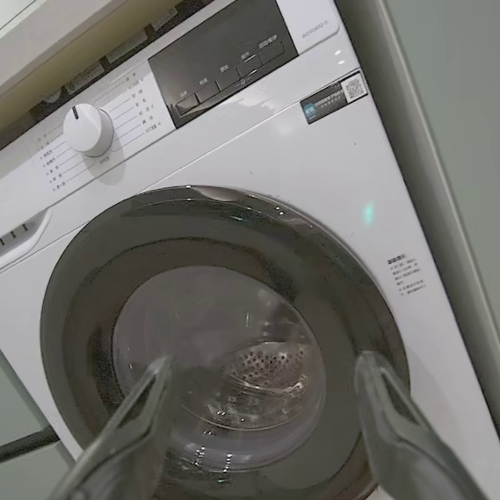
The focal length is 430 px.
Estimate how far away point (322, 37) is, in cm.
43.7
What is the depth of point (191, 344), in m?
0.59
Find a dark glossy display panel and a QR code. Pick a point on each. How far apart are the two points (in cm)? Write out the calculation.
Dark glossy display panel: pixel (222, 51), depth ≈ 45.8 cm
QR code: pixel (355, 89), depth ≈ 43.5 cm
Difference across the image ≈ 14.8 cm
Depth difference = 45.8 − 43.5 = 2.3 cm
Total distance = √(difference across the image² + depth difference²) = √(14.8² + 2.3²) = 15.0 cm
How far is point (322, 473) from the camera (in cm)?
55.2
